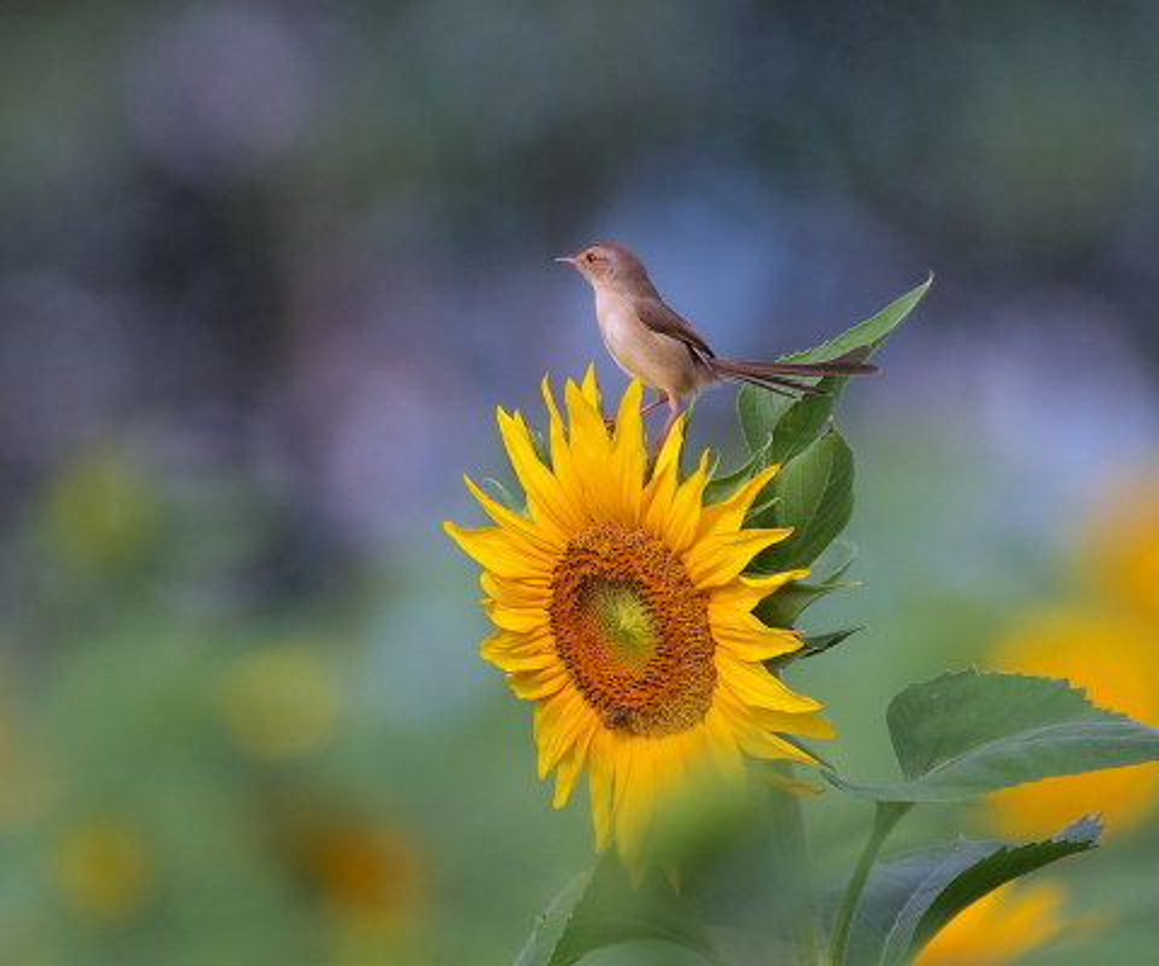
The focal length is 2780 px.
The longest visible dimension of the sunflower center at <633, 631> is 9 centimetres.
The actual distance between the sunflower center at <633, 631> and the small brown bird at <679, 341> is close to 11 centimetres.
